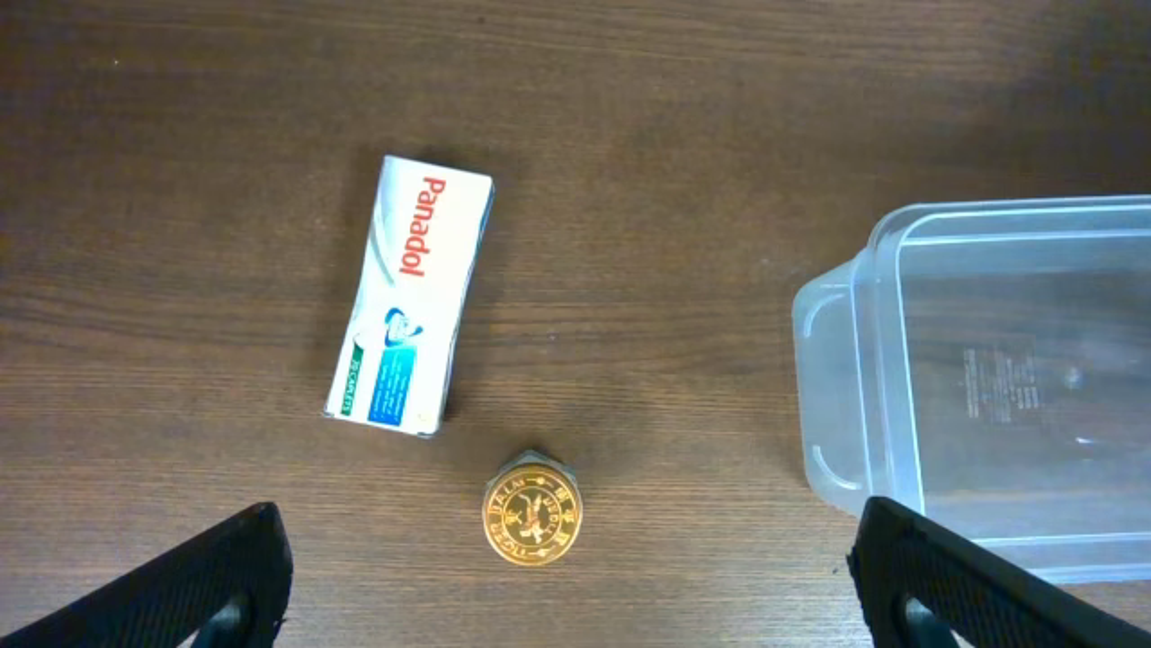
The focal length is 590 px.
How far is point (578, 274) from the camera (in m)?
0.30
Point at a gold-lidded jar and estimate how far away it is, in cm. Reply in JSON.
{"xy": [533, 504], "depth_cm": 23.0}
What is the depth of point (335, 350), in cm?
28.5
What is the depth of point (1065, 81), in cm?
32.9
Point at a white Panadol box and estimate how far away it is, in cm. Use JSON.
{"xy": [434, 198], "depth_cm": 26.7}
